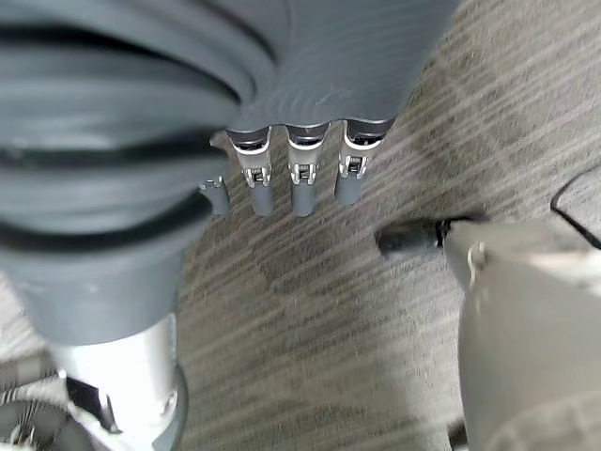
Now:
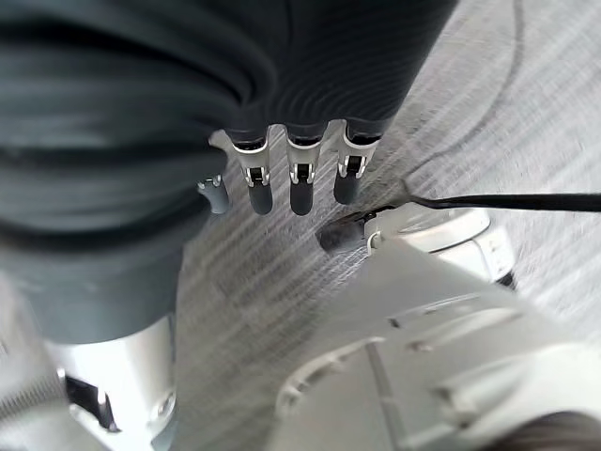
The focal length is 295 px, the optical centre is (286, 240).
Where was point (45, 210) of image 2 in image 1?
on the gripper
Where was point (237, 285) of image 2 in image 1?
[280, 272]
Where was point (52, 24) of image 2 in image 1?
on the gripper
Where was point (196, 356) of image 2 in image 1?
[227, 336]
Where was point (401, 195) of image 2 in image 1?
[477, 206]
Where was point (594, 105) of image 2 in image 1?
out of view
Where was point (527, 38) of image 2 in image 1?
out of view
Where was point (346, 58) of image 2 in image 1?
on the gripper
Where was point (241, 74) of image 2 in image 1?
on the gripper
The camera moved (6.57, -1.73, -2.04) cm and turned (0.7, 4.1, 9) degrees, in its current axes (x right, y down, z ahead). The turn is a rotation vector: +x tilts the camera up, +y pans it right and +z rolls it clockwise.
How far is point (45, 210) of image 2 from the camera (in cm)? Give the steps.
Match in image 1: it moves with the camera, so can't triangulate
Depth ≈ 4.2 cm
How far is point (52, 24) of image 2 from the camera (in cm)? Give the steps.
Match in image 1: it moves with the camera, so can't triangulate
Depth ≈ 3.3 cm
